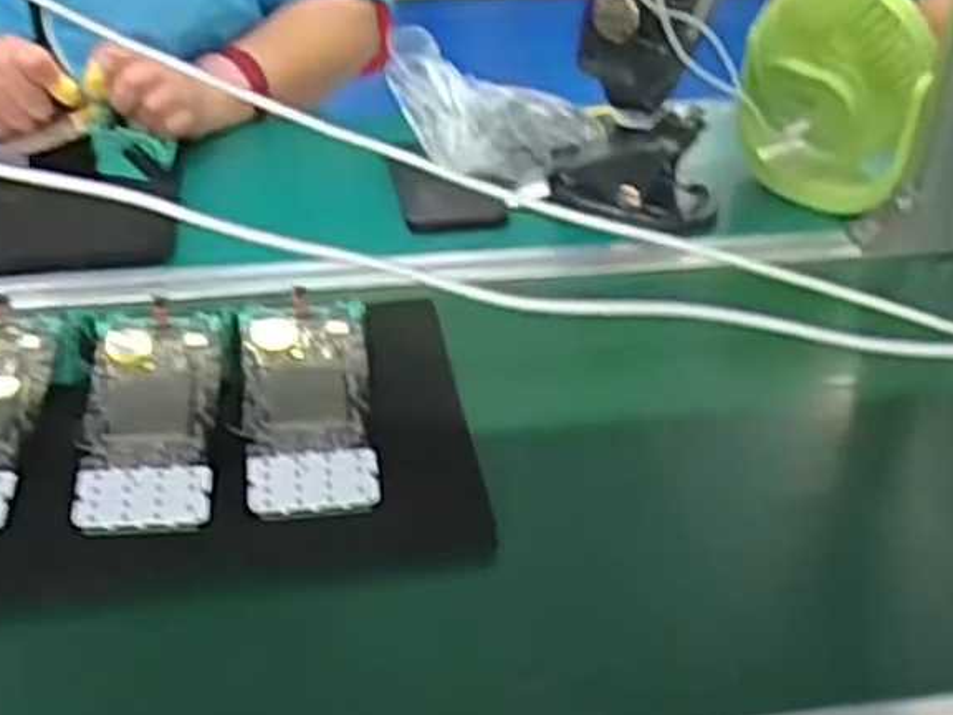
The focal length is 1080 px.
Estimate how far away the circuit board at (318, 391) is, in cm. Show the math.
Endpoints: (295, 292), (316, 517)
True size ≈ 12.4 cm
Size in the image = √((316 - 295)² + (517 - 292)²) = 226 px
Distance = focal length · true size / size in the image = 1080 · 12.4 / 226 = 59.3 cm
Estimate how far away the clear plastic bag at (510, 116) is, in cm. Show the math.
Endpoints: (390, 39), (607, 147)
True size ≈ 19.5 cm
Size in the image = √((607 - 390)² + (147 - 39)²) = 242 px
Distance = focal length · true size / size in the image = 1080 · 19.5 / 242 = 87.0 cm
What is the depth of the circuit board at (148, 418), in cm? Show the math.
Endpoints: (160, 300), (139, 535)
True size ≈ 12.7 cm
Size in the image = √((160 - 139)² + (535 - 300)²) = 236 px
Distance = focal length · true size / size in the image = 1080 · 12.7 / 236 = 58.1 cm
